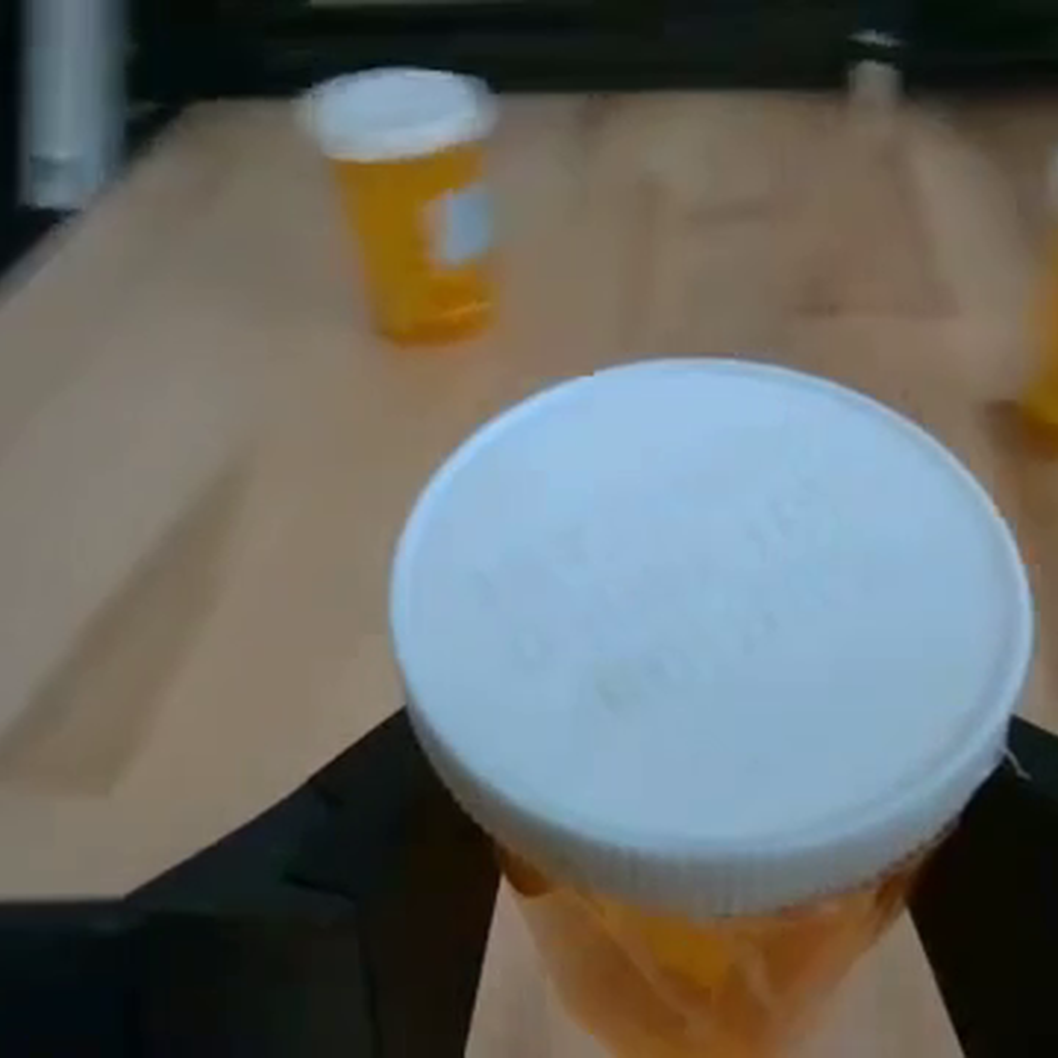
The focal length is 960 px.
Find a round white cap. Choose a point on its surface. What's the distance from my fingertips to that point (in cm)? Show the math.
Where the fingertips would meet: pixel (704, 696), depth ≈ 10.9 cm
Round white cap: pixel (395, 113), depth ≈ 25.6 cm
Ahead = object depth - fingertip depth = 25.6 - 10.9 = 14.7 cm
Right of the fingertips ≈ -6.9 cm
Down from the fingertips ≈ -13.1 cm
Straight-line distance = sqrt(ahead^2 + right^2 + down^2) = sqrt(14.7^2 + (-6.9)^2 + (-13.1)^2) = 20.9 cm
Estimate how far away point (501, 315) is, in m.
0.297
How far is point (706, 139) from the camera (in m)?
0.384
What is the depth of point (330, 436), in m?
0.259
